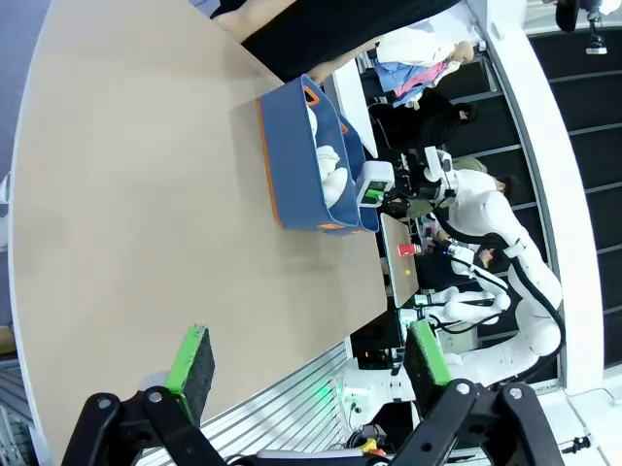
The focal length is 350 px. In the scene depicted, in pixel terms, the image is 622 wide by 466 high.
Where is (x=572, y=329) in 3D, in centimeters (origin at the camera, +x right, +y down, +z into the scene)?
(332.2, 109.6, 334.5)

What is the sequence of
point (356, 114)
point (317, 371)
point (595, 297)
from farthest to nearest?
1. point (595, 297)
2. point (356, 114)
3. point (317, 371)

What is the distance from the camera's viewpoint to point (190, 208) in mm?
429

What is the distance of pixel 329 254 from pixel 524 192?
425.2 cm

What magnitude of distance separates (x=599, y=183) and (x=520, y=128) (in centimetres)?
129.7

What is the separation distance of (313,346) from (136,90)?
549 millimetres

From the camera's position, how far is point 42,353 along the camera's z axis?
0.212m

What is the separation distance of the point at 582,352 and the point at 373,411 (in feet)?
13.253

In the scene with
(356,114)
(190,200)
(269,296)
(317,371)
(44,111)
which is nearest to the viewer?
(44,111)

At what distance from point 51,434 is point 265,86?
2.270 ft

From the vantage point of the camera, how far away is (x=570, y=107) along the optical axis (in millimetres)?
3362

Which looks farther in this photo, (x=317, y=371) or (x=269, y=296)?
(x=317, y=371)

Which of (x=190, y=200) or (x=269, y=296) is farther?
(x=269, y=296)

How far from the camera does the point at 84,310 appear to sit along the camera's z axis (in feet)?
0.865

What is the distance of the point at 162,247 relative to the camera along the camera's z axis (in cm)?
37.9

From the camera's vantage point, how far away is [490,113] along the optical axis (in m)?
4.190

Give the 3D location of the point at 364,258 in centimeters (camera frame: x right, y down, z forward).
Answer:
(21.1, 6.2, 119.0)

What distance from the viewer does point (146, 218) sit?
1.175ft

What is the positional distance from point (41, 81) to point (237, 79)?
395mm

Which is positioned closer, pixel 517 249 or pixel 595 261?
pixel 517 249

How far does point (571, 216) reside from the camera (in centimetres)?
340.8

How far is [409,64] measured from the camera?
6.968 feet

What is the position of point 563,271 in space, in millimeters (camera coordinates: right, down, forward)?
(3146, 372, 3446)
